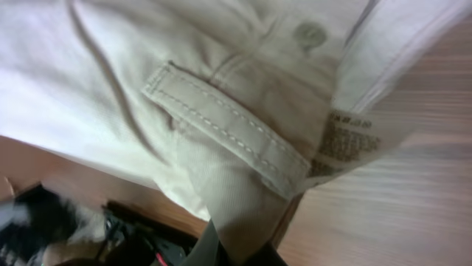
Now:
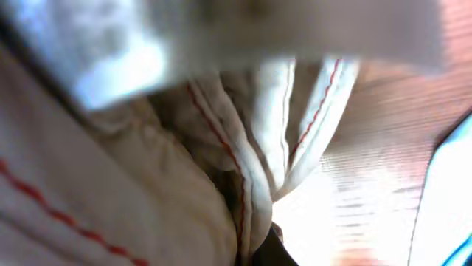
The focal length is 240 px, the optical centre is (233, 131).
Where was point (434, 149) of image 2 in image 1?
out of view
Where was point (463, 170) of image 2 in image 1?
out of view
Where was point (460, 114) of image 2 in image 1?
out of view
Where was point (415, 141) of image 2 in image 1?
out of view
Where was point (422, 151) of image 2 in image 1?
out of view
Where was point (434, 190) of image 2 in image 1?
out of view
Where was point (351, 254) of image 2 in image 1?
out of view
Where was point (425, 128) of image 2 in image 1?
out of view
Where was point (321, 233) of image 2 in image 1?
out of view
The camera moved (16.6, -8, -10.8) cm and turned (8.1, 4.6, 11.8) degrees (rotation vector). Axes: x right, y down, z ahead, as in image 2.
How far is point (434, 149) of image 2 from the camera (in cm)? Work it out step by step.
In image 1: out of view, so can't triangulate
Depth by eye ≈ 17.9 cm
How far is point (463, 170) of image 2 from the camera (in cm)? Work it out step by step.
In image 1: out of view, so can't triangulate
Depth by eye ≈ 17.3 cm
